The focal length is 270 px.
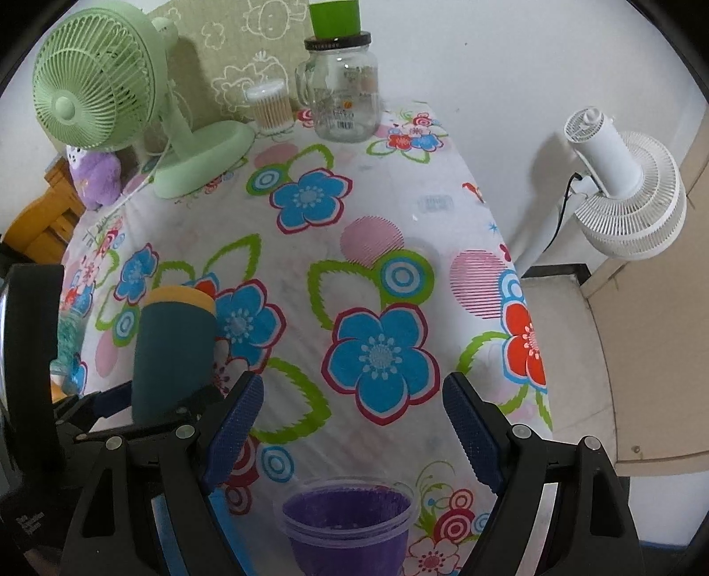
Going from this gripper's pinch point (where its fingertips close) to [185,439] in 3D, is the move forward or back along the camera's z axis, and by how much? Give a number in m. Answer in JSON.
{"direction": "back", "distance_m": 0.062}

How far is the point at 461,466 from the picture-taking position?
149 mm

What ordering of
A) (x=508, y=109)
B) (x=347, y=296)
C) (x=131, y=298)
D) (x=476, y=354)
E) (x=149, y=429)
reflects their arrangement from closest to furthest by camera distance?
(x=149, y=429)
(x=476, y=354)
(x=347, y=296)
(x=131, y=298)
(x=508, y=109)

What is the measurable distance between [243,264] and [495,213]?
25.59 inches

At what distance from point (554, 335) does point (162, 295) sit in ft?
3.934

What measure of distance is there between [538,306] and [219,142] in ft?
3.828

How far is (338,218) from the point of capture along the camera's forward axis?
243mm

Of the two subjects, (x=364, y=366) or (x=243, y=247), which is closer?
(x=364, y=366)

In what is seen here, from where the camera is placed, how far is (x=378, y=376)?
0.181 metres

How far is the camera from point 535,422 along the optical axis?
15.3 centimetres

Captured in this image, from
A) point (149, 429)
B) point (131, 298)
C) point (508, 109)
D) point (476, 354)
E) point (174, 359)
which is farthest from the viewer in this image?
point (508, 109)

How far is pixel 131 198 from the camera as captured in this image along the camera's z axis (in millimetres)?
323

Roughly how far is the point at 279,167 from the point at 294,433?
282 millimetres

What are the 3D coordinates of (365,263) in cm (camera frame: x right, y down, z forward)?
(1.0, -3.2, 22.0)

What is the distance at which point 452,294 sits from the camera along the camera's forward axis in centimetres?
20.2

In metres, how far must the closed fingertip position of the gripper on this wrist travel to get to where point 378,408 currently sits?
0.057

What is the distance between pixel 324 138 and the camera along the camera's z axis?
12.02 inches

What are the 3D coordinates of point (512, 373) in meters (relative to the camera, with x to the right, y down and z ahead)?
(0.118, 0.052, 0.172)

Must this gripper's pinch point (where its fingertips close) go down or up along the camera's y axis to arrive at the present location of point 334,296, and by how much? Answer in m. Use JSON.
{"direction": "up", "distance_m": 0.041}

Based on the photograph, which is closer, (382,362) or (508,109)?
(382,362)

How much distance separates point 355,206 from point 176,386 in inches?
8.40

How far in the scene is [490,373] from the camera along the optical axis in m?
0.174

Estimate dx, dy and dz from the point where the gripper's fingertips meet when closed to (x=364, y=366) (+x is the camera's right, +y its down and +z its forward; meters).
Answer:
(0.007, 0.007, 0.056)

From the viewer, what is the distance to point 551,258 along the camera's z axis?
88.7 centimetres

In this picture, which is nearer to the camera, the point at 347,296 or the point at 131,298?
the point at 347,296

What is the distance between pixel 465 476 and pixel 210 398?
178 mm

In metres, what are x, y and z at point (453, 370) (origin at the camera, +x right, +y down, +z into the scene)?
(0.071, 0.047, 0.178)
